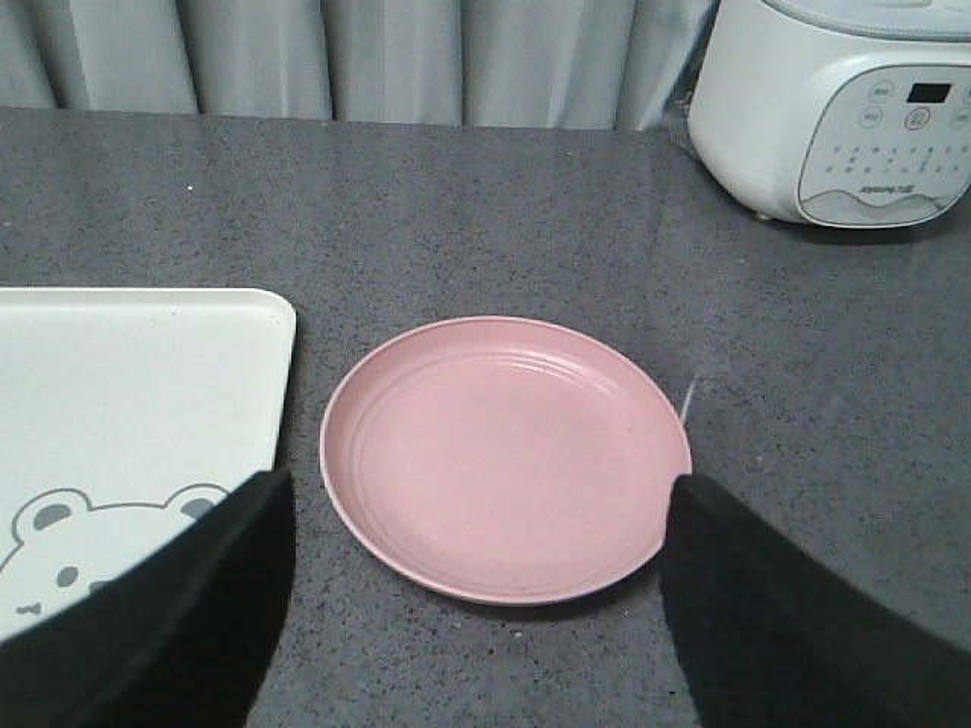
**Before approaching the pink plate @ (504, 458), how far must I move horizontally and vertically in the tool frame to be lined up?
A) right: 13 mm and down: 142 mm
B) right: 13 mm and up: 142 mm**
A

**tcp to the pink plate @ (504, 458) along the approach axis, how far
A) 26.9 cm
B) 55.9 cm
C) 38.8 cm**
A

